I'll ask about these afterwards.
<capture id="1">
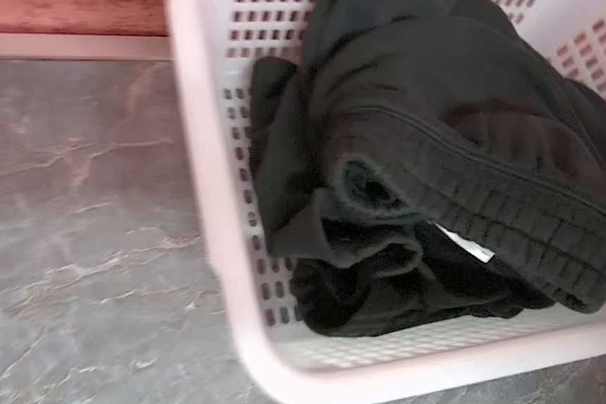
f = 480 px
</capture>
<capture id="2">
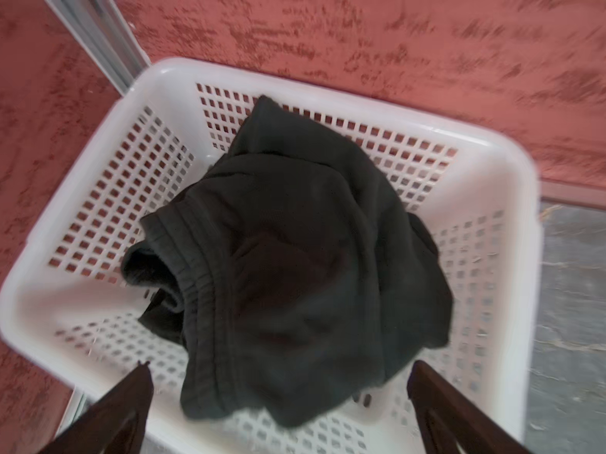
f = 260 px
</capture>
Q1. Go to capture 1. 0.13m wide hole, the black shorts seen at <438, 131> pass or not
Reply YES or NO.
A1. NO

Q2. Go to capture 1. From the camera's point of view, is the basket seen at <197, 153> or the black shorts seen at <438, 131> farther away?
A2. the black shorts

